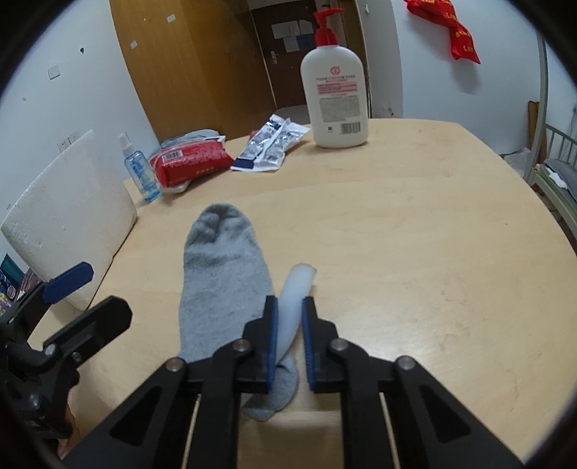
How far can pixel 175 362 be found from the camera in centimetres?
6.5

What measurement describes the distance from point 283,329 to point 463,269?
0.139 metres

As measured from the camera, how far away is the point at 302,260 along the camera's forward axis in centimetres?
16.9

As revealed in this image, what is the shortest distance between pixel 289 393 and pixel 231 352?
0.051 metres

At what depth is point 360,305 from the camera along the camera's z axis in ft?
0.440

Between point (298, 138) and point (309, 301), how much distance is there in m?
0.263

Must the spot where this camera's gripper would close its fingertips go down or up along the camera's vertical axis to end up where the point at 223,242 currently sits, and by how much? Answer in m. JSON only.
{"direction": "up", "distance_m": 0.039}

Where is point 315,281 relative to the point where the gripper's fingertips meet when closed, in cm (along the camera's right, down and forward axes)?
(1.7, -1.1, 2.5)

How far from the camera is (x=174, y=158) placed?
26.2 cm

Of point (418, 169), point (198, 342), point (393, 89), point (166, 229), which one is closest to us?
point (198, 342)

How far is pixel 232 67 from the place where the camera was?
1534 millimetres

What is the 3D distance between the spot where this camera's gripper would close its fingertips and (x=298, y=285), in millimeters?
14

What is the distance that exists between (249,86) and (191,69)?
1169mm

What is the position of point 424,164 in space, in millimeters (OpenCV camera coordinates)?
(170, -102, 225)

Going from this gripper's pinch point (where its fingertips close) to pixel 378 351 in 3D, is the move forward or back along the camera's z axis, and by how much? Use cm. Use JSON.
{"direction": "back", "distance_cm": 1.8}

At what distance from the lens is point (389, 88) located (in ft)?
3.922

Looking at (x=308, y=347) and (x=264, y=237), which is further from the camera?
(x=264, y=237)

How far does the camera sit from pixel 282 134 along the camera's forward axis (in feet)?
0.981

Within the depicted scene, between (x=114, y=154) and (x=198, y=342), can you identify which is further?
(x=114, y=154)

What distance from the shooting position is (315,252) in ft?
0.562

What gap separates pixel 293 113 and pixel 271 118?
3.232 m

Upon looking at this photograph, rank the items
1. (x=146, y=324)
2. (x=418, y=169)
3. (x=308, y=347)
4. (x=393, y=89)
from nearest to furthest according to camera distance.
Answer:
(x=308, y=347)
(x=146, y=324)
(x=418, y=169)
(x=393, y=89)

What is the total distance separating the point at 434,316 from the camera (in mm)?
115

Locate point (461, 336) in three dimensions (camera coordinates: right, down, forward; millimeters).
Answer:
(109, 57, 100)

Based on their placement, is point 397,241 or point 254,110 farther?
point 254,110

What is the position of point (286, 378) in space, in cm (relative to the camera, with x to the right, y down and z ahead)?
(-0.1, 6.9, 10.1)

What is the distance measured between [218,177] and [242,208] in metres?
0.103
